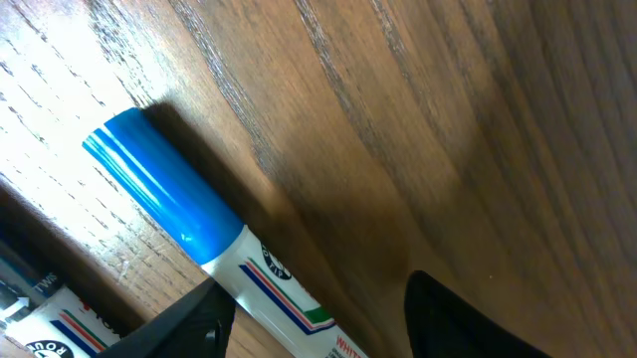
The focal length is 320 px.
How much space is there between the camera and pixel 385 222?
0.094m

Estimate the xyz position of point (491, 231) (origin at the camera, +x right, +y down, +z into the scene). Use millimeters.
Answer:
(53, 16, 98)

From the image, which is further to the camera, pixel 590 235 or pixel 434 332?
pixel 590 235

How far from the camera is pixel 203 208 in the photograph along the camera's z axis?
0.076 meters

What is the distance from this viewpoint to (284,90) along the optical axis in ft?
0.261

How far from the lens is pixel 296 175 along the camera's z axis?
0.286 ft

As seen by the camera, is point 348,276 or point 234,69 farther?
point 348,276

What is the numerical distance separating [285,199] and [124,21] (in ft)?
0.185

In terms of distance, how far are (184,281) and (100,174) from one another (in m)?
0.038

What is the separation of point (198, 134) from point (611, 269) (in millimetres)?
137

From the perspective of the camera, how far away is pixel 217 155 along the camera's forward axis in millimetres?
84

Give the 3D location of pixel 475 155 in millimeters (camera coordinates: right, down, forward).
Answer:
(44, -6, 89)

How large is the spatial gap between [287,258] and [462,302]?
48mm

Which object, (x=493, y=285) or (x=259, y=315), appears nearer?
(x=259, y=315)

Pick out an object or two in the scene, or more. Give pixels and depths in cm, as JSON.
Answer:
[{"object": "blue-capped whiteboard marker", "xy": [169, 204], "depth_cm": 7.3}]

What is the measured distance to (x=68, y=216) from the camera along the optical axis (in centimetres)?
8.6

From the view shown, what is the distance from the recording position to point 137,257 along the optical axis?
0.092 m

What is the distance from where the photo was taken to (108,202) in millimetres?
86
